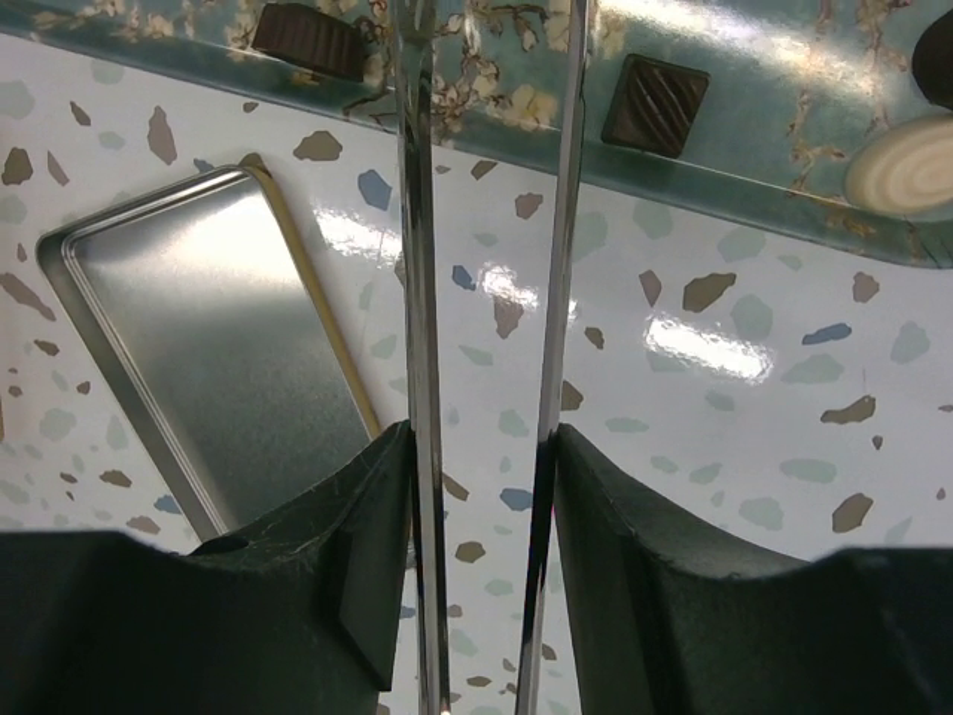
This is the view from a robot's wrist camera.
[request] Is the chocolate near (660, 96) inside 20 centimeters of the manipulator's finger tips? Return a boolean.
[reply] true
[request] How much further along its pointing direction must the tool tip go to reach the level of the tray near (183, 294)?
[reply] 10.5 centimeters
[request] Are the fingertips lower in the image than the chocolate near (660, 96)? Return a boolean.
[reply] true
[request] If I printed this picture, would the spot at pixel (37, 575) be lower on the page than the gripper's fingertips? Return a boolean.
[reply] true
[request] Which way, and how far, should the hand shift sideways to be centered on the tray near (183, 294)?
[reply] 13.2 centimeters left
